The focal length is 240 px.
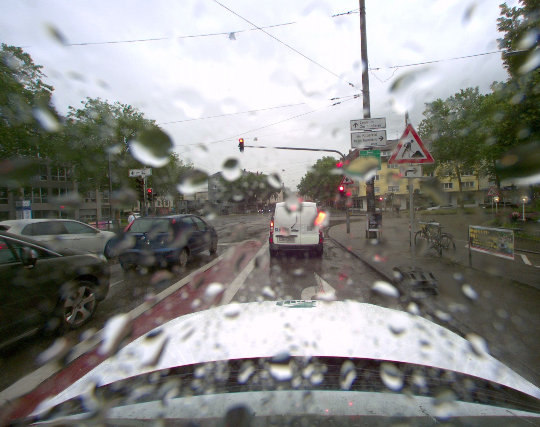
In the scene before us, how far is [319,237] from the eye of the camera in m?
7.43

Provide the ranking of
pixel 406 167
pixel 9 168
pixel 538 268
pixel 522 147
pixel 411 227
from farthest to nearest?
pixel 9 168 → pixel 522 147 → pixel 411 227 → pixel 538 268 → pixel 406 167

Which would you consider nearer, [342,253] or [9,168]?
[342,253]

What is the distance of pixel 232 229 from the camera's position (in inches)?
770

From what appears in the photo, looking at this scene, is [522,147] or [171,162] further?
[171,162]

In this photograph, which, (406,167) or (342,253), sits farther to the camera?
(342,253)

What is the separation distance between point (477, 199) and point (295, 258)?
5855cm

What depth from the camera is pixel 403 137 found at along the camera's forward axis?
416cm

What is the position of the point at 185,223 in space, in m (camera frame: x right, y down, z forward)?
(-2.21, 0.25, 6.68)

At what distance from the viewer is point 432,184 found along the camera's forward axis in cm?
5019

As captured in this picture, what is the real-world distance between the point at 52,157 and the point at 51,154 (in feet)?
30.6

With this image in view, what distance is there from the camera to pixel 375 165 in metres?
11.6

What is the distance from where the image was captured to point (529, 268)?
6005 millimetres

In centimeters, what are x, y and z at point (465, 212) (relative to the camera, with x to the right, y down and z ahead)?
(2572, -14, 2963)

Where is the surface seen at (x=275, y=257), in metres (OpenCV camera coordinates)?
(0.19, 1.34, 7.50)

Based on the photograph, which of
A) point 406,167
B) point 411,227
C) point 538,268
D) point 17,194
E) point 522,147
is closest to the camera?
point 406,167

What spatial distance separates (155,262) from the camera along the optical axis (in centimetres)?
638

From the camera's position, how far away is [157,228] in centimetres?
653

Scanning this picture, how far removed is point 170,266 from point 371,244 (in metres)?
9.29

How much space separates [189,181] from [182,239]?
7974 centimetres

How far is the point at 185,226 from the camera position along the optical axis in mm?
6632

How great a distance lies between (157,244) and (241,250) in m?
3.54

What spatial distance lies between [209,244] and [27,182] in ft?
145
